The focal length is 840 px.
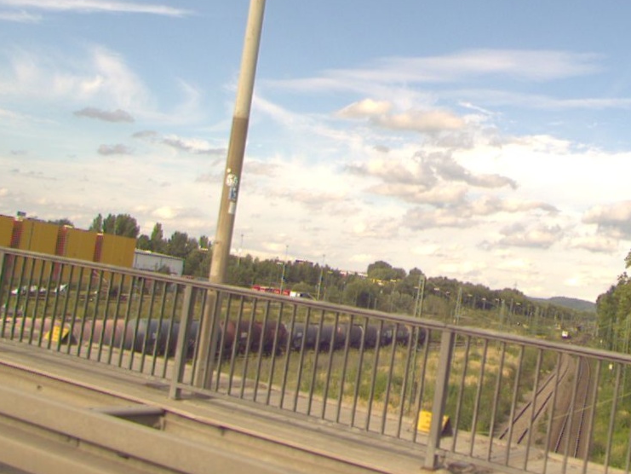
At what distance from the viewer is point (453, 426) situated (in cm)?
6298

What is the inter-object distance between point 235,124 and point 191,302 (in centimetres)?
154

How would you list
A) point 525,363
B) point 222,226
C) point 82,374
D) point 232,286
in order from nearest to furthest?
1. point 525,363
2. point 232,286
3. point 222,226
4. point 82,374

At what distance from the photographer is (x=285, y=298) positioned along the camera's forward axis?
21.7 feet

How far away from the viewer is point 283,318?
6650mm

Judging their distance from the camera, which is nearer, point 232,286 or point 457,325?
point 457,325

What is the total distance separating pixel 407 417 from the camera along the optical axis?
61.6m

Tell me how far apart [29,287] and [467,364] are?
4667 mm

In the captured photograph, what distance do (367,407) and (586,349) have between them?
5887 centimetres

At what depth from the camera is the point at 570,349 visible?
5.18 m

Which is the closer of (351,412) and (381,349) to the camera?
(381,349)

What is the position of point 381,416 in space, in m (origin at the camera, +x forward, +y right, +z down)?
(62.38, 5.00, 12.91)

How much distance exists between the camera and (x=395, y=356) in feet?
19.7

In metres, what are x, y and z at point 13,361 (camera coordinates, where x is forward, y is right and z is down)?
(8.29, -2.76, 1.12)

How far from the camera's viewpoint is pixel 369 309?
6.14 meters

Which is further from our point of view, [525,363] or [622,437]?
[622,437]

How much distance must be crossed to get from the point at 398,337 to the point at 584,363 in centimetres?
139

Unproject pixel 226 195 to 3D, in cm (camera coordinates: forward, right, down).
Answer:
(758, -75, -34)

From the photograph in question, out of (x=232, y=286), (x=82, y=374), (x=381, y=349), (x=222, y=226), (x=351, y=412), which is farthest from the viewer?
(x=351, y=412)

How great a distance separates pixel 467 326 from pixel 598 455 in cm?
6176

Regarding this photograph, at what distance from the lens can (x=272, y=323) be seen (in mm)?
6830

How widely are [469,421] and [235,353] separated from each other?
63.0 meters

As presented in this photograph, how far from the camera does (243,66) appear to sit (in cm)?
752
